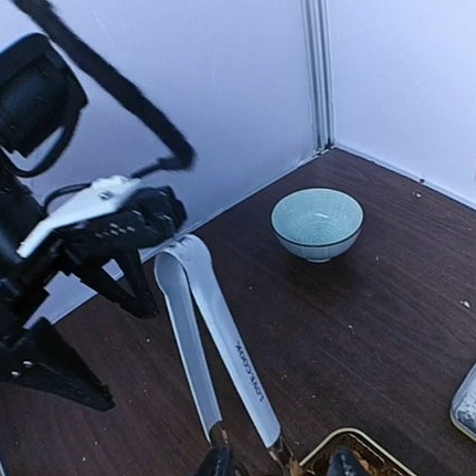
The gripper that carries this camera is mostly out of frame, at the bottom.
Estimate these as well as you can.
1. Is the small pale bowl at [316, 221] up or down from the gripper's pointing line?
down
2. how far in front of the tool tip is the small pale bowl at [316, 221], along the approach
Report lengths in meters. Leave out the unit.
0.408
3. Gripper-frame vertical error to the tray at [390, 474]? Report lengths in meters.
down by 0.156
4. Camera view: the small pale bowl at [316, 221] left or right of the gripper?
right
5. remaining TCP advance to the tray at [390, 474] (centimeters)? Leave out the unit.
9.6
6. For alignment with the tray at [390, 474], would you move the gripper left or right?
right
